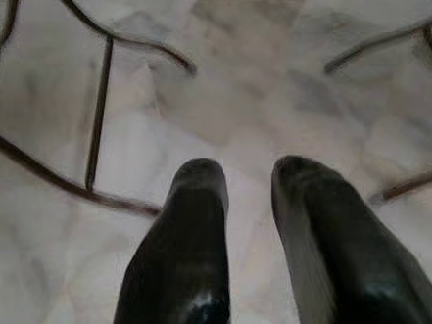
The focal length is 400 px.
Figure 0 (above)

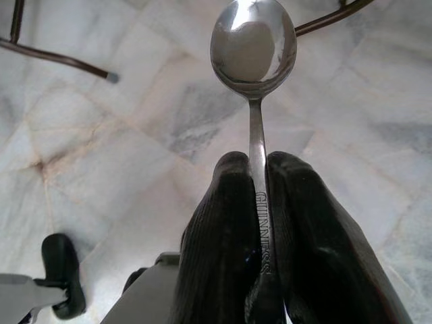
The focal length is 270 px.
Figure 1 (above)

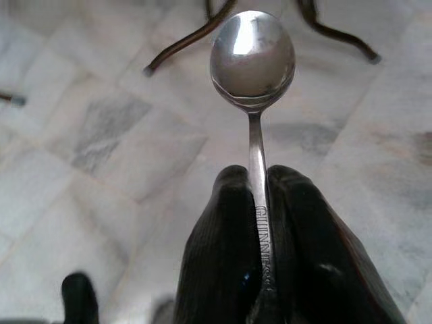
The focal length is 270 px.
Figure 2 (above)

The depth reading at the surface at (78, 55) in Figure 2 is 85.0 cm.
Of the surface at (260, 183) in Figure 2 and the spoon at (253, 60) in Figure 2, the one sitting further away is the spoon at (253, 60) in Figure 2.
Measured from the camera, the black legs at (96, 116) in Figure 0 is 99.1 cm away.
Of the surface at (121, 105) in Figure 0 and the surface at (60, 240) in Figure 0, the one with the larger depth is the surface at (121, 105) in Figure 0.
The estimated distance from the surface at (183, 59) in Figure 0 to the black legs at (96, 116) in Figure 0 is 32.0 cm.
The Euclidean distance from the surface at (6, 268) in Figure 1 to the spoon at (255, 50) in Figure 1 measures 84.2 cm.
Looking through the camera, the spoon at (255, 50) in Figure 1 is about 11.6 cm away.
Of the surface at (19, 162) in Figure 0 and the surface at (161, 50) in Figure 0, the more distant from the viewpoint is the surface at (161, 50) in Figure 0.
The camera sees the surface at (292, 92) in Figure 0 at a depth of 107.3 cm.
